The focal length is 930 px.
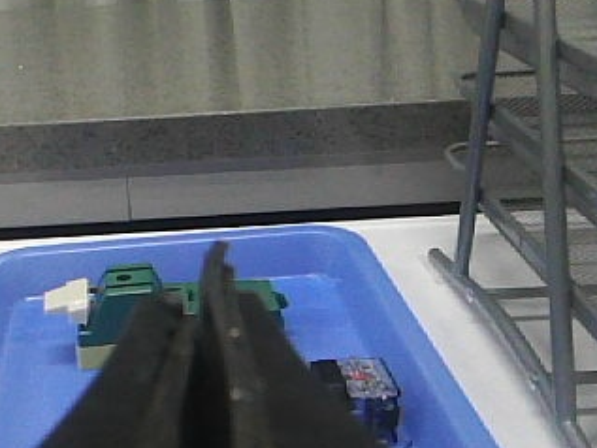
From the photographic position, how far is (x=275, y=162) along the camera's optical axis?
71.6 cm

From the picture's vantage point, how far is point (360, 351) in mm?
551

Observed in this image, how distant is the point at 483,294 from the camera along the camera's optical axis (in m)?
0.580

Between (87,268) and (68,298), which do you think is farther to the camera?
(87,268)

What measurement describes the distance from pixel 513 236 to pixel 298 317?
0.140 meters

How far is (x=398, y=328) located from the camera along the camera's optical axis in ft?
1.703

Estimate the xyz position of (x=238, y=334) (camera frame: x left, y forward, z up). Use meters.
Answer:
(0.007, 0.101, -0.012)

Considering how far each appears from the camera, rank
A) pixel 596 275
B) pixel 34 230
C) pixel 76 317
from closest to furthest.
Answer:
pixel 76 317, pixel 596 275, pixel 34 230

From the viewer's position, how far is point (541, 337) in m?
0.559

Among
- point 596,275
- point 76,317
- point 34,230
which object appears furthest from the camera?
point 34,230

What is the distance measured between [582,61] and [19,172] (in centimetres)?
43.5

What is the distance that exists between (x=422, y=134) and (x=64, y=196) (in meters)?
0.279

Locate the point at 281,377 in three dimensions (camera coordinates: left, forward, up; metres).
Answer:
(0.002, 0.092, -0.015)

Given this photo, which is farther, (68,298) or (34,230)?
(34,230)

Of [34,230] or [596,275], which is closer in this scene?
[596,275]

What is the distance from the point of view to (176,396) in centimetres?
8.9

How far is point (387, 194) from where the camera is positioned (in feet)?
2.428

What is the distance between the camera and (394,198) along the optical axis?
0.742 meters

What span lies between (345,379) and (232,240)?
18.5 cm

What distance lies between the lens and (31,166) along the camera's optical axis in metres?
0.691

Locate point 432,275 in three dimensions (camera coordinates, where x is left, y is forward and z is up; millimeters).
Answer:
(-89, 649, -34)

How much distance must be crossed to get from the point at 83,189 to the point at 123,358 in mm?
630

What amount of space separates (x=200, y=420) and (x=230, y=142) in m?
0.602
